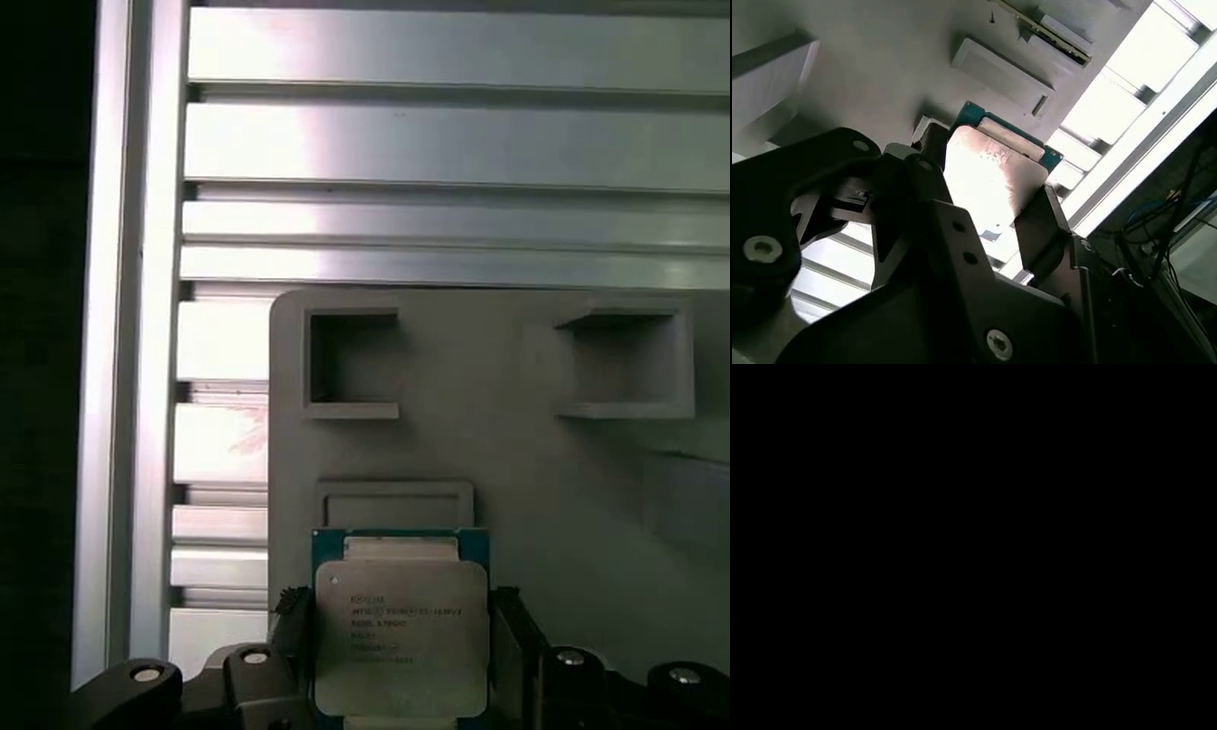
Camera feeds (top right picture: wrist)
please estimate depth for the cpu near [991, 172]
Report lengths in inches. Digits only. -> 5.7
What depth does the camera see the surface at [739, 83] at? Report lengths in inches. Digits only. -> 5.1
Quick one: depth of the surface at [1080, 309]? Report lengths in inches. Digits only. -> 3.4
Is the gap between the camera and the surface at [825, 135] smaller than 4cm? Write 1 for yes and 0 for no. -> 0
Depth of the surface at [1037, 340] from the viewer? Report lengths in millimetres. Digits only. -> 73
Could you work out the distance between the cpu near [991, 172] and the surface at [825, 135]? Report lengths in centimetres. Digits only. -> 6.6
